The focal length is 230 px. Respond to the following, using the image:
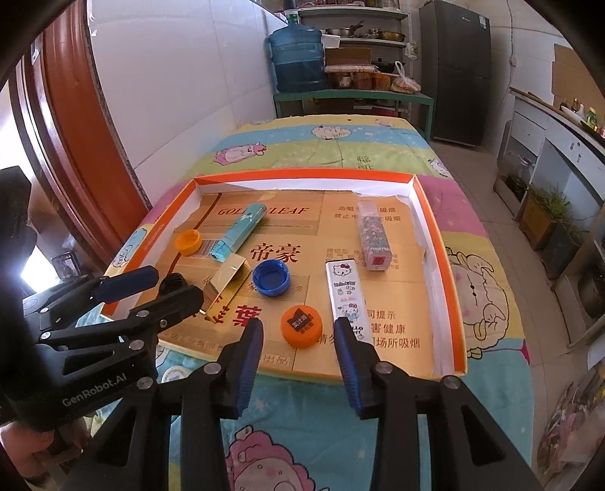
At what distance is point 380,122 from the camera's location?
1.620 ft

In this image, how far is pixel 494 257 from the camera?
0.189m

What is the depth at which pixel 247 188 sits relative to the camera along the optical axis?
0.299m

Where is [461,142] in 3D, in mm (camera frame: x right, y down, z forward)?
(1551, -1166, 1607)

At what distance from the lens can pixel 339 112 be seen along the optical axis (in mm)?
1577

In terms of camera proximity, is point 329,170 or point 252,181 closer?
point 329,170

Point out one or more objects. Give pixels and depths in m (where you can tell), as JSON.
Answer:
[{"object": "cartoon blanket", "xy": [488, 302], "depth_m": 0.158}, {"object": "water jug", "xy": [297, 56]}, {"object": "shallow orange-rimmed box", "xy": [303, 175], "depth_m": 0.273}, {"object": "fridge", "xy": [456, 68]}, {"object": "printed orange cap", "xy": [301, 325], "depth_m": 0.159}]

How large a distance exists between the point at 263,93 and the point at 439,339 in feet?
3.523

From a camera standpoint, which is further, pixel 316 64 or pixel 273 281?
pixel 316 64

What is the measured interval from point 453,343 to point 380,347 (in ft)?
0.176

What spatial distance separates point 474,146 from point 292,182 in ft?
8.130

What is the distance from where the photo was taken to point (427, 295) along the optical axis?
17.4 centimetres

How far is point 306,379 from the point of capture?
5.27 inches

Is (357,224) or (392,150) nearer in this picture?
(357,224)

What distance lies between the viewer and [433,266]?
18.0cm

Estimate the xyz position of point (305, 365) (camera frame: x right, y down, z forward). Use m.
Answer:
(0.004, 0.071, 0.152)

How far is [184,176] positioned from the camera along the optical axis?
402 mm

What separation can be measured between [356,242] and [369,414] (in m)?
0.173
